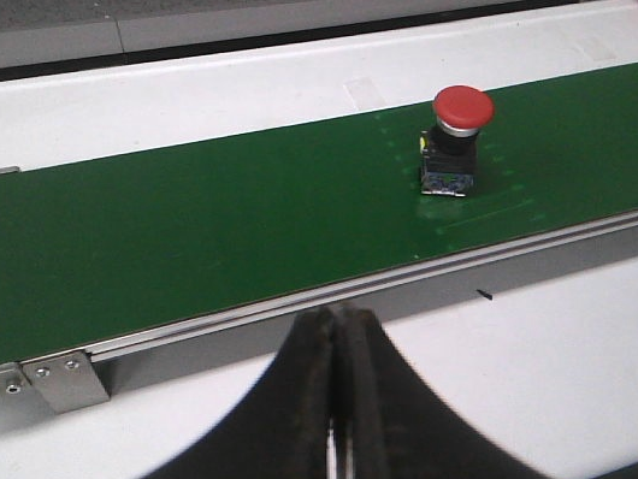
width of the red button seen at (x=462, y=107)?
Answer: ~3.9 centimeters
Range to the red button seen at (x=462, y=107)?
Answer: ~38.7 centimeters
